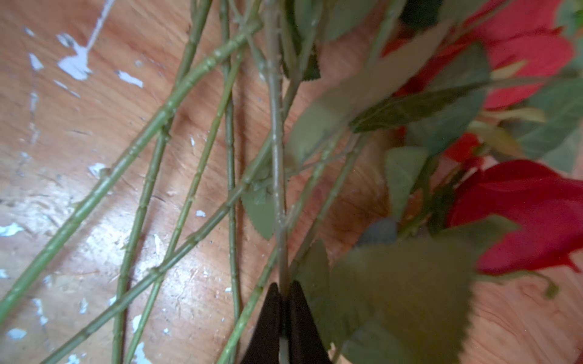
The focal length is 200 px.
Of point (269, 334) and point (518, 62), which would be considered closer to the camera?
point (269, 334)

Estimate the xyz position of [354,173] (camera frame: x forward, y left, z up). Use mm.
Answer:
(132, -45, 1)

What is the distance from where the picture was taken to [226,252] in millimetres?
118

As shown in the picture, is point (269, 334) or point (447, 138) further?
point (447, 138)

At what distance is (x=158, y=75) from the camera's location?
97 millimetres

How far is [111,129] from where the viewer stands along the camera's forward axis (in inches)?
3.77

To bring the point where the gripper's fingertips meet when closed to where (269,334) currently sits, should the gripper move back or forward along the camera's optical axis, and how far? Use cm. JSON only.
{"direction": "back", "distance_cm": 3.0}

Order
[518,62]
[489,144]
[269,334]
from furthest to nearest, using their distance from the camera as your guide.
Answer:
[489,144], [518,62], [269,334]

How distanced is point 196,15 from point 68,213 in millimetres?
106

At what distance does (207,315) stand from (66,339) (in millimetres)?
68

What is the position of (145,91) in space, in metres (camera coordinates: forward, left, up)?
(0.097, 0.066, 0.038)

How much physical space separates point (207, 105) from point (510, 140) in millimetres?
163

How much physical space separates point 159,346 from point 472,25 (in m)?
0.221

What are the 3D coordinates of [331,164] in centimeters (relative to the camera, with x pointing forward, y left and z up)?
(12.7, -2.9, 0.6)

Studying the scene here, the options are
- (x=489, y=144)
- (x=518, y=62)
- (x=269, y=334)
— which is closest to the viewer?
(x=269, y=334)

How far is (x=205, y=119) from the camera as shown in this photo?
0.342ft

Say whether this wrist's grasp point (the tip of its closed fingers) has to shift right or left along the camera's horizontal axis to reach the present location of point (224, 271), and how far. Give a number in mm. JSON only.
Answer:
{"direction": "left", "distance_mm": 34}

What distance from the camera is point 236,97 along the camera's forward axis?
0.106 metres

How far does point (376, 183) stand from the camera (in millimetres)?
137

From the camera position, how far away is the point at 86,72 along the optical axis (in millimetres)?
90

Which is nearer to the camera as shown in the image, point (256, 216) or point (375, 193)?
point (256, 216)

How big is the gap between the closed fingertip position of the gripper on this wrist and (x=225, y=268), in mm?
42

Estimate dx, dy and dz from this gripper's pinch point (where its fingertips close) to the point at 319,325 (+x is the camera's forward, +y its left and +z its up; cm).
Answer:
(0.5, -1.8, -1.8)

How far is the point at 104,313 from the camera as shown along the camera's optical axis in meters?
0.104

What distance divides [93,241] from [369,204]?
0.515 feet

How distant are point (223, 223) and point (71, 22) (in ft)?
0.349

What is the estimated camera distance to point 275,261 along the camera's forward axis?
121 millimetres
